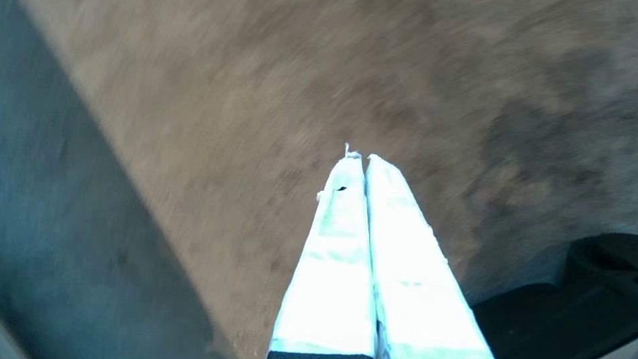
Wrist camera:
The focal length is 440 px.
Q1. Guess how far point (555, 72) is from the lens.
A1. About 474 millimeters

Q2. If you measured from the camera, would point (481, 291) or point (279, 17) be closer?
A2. Point (279, 17)

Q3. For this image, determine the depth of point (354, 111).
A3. About 495 millimeters

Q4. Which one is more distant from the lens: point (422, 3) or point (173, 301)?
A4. Point (173, 301)

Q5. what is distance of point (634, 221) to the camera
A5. About 512 millimeters

